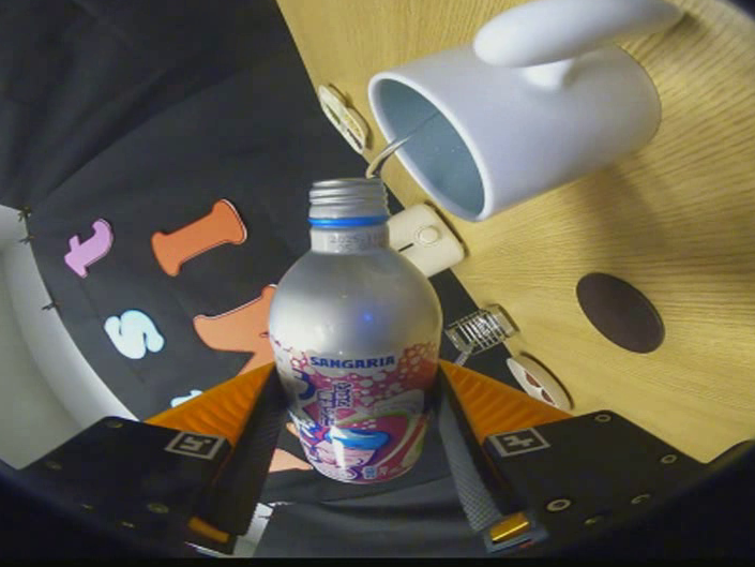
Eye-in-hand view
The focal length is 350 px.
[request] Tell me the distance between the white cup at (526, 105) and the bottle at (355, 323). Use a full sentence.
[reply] The direct distance between the white cup at (526, 105) and the bottle at (355, 323) works out to 9.2cm.
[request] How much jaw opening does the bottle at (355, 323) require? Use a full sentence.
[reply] Side to side, the width of the bottle at (355, 323) is about 5.7cm.
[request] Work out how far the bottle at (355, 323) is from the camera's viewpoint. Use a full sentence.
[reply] The bottle at (355, 323) sits 10.0cm from the camera.
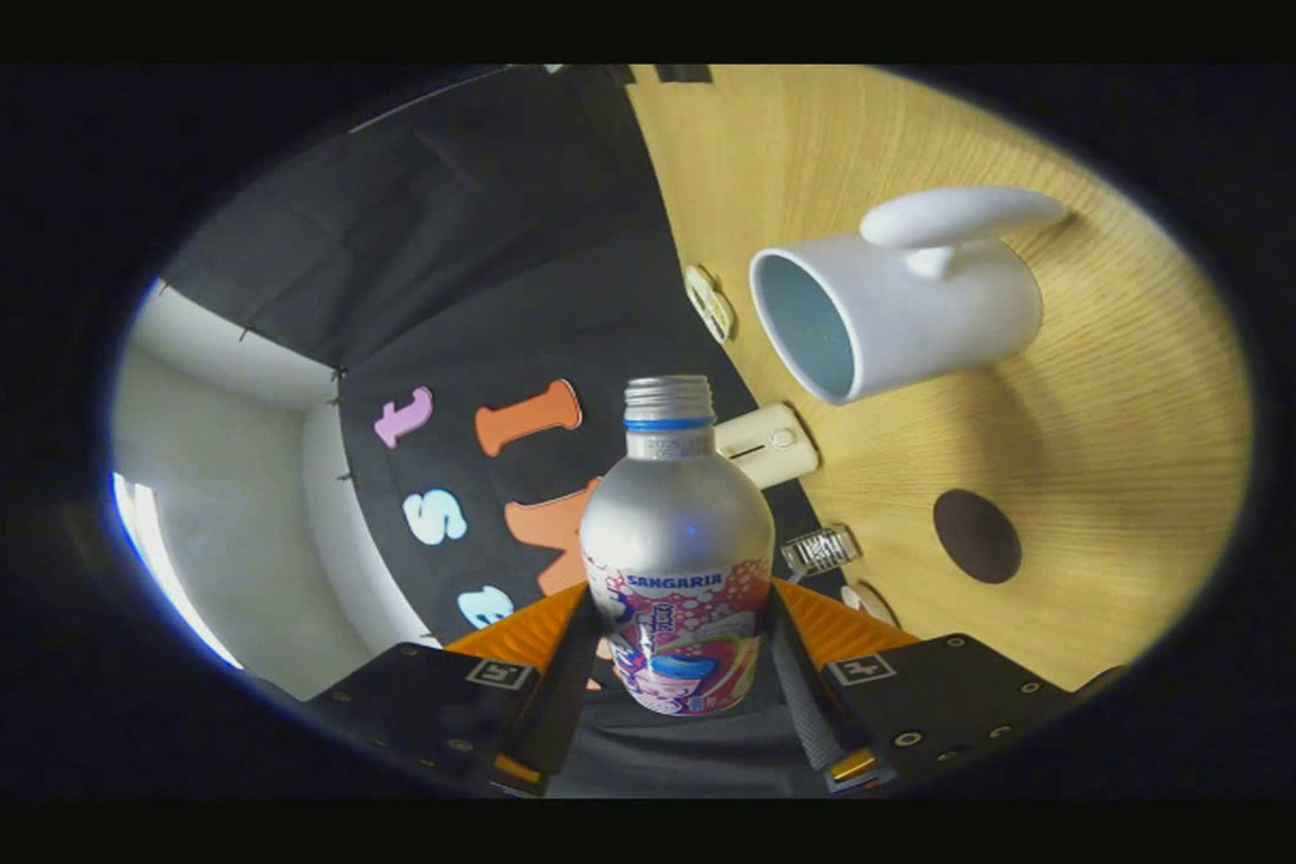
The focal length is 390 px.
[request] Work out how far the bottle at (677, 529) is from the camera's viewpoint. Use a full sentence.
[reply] The bottle at (677, 529) sits 9.9cm from the camera.
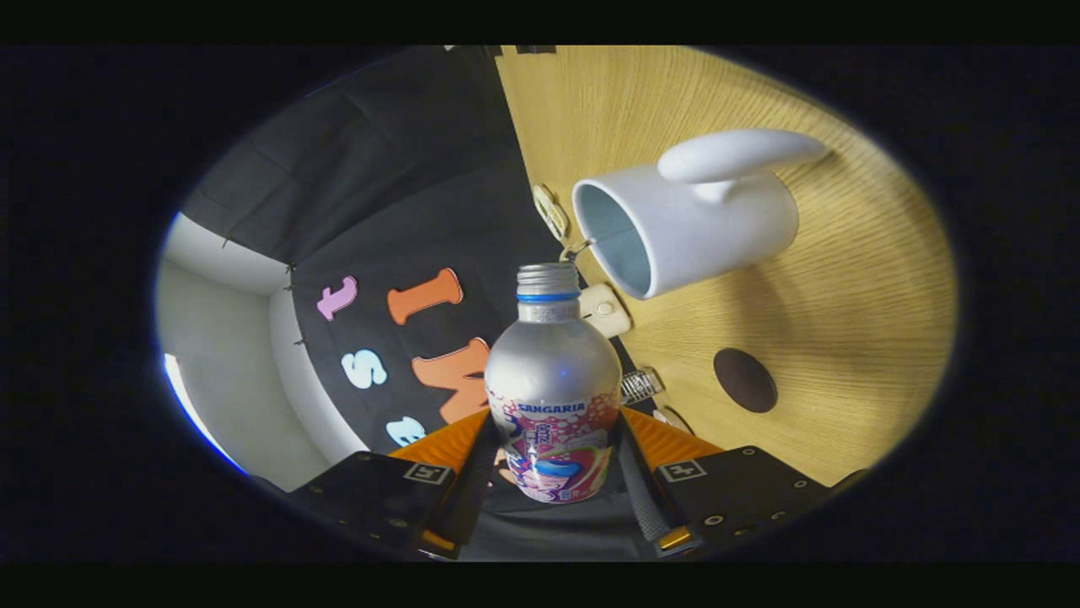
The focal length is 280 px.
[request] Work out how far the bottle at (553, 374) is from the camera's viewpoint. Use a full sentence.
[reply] The bottle at (553, 374) sits 9.4cm from the camera.
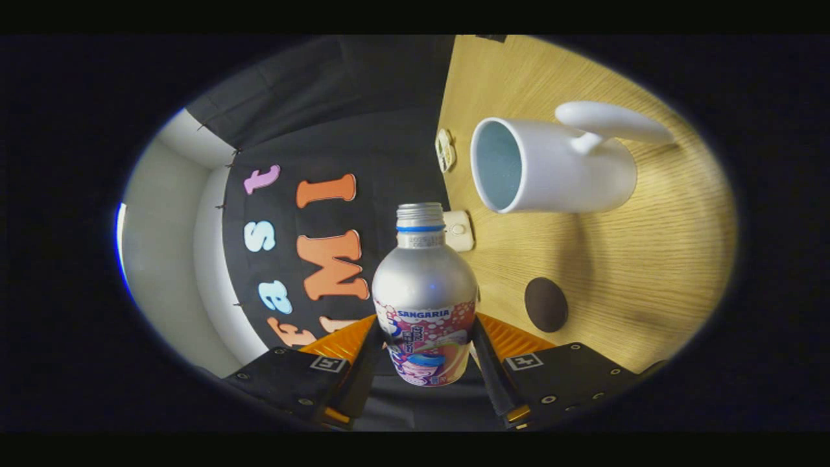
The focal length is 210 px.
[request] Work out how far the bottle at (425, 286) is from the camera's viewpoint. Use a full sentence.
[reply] The bottle at (425, 286) sits 9.6cm from the camera.
